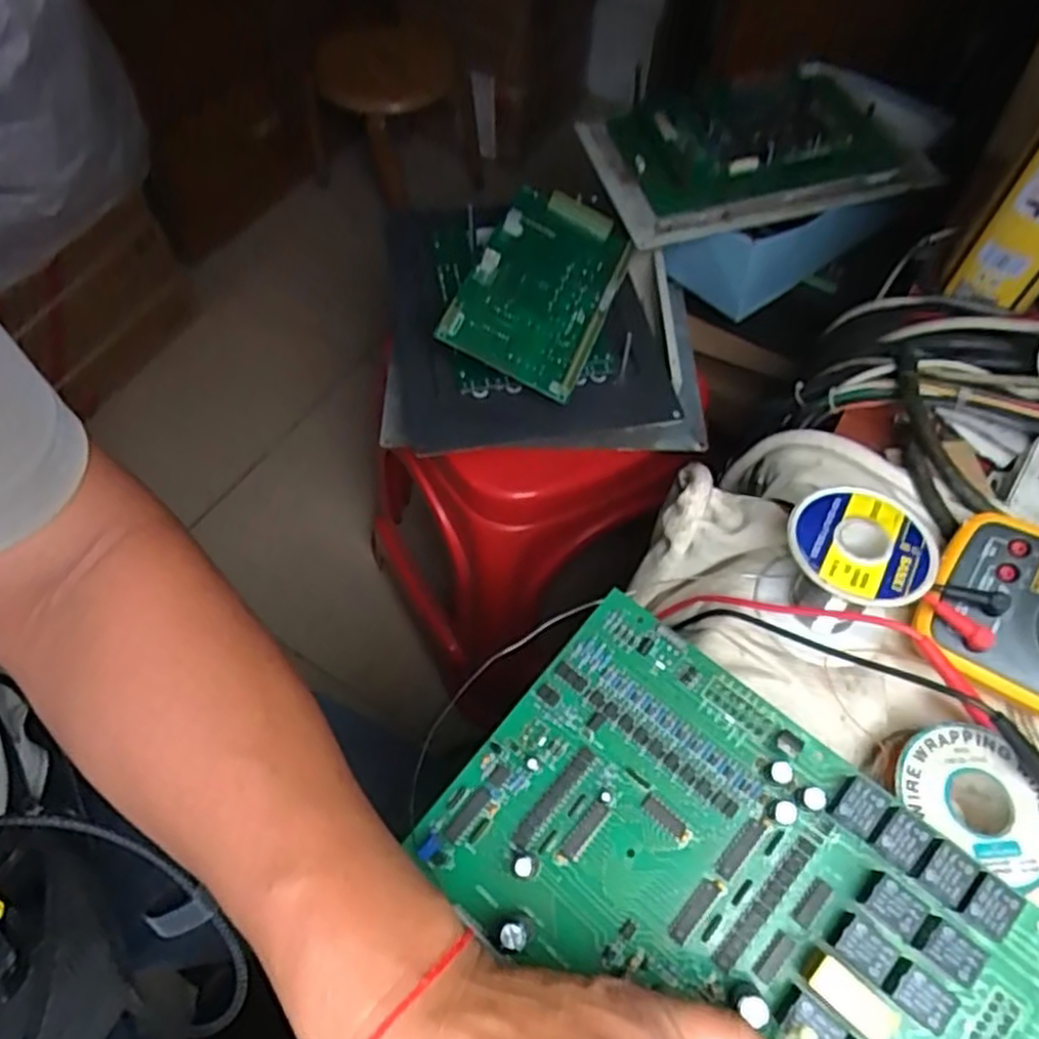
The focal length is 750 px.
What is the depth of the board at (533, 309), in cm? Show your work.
Opposite edges: (588, 203), (499, 373)
Actual size: about 16.5 cm
Apparent size = sqrt((588 - 499)^2 + (373 - 203)^2) = 192 px
Distance = focal length * actual size / apparent size = 750 * 16.5 / 192 = 64.5 cm
